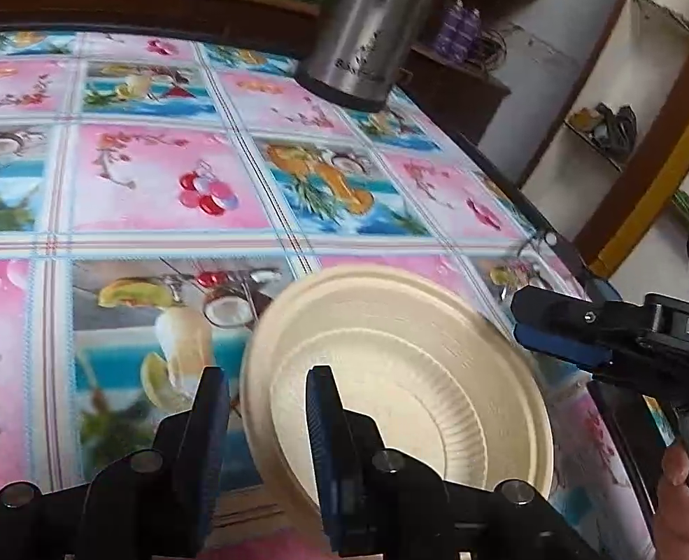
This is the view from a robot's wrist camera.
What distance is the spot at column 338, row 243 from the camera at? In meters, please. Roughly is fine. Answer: The z-distance from the camera to the spot at column 338, row 243 is 0.29 m.
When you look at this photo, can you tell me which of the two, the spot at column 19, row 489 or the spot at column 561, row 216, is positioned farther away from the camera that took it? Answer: Of the two, the spot at column 19, row 489 and the spot at column 561, row 216, the farther is the spot at column 561, row 216.
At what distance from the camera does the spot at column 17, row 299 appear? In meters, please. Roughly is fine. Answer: The distance between the lens and the spot at column 17, row 299 is 0.16 m.
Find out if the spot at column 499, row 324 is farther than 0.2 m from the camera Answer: Yes.
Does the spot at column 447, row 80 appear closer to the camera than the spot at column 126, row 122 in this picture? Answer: No.
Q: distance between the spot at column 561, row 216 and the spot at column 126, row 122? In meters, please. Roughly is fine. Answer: The spot at column 561, row 216 and the spot at column 126, row 122 are 1.39 m apart.
